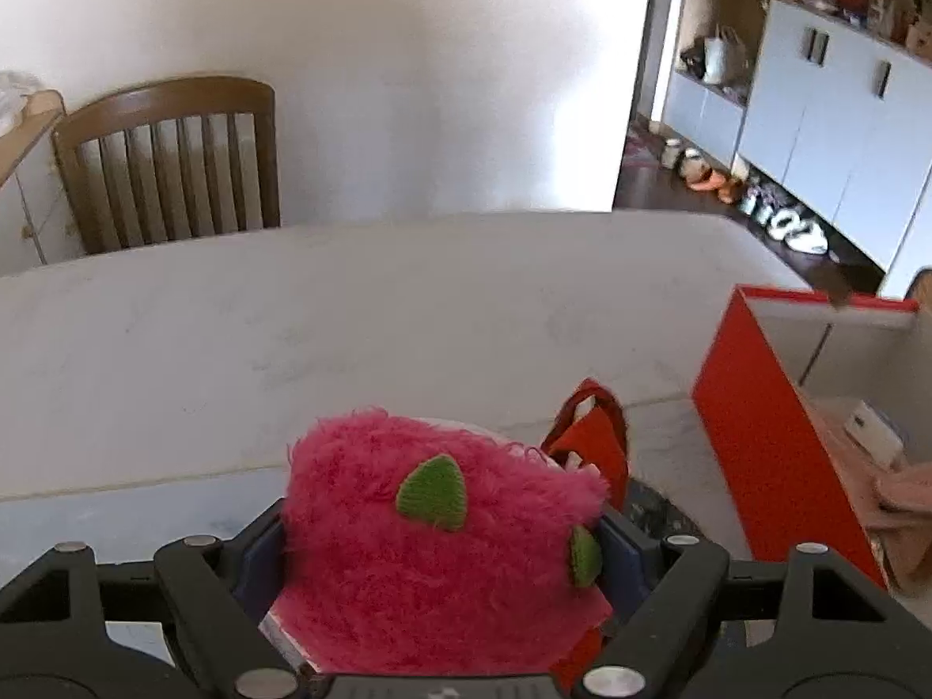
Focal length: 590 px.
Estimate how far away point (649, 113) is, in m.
2.87
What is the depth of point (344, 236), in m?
0.58
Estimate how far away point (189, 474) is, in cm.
36.3
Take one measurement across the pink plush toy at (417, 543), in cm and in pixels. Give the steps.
Physical size ≈ 6.7 cm
Opposite edges: (285, 539), (601, 549)
Size in pixels = √((601 - 285)² + (549 - 539)²) = 316 px
